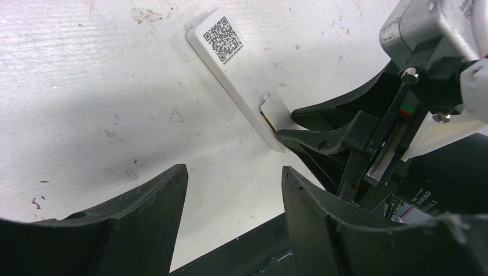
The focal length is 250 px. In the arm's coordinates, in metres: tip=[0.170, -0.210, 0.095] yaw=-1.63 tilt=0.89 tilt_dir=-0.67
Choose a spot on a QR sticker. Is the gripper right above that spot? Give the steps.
QR sticker: pixel (221, 37)
Going straight down, the gripper lands at: (180, 144)
Offset right in the picture: about 0.028 m
Offset up in the picture: about 0.088 m
Picture right, in the arm's axes = (cos(yaw), sin(yaw)) = (cos(-1.63), sin(-1.63)) = (-0.059, -0.998)
Picture up, in the arm's axes = (-sin(yaw), cos(yaw)) = (0.998, -0.059)
Move = offset right * picture right + offset up * picture up = 0.028 * (-0.059, -0.998) + 0.088 * (0.998, -0.059) = (0.086, -0.033) m
Goal = tip + move = (0.170, -0.210) + (0.086, -0.033) = (0.256, -0.243) m
Distance to move = sqrt(0.086^2 + (-0.033)^2) = 0.092 m
Lined up (within 0.02 m)? 0.092 >= 0.02, so no
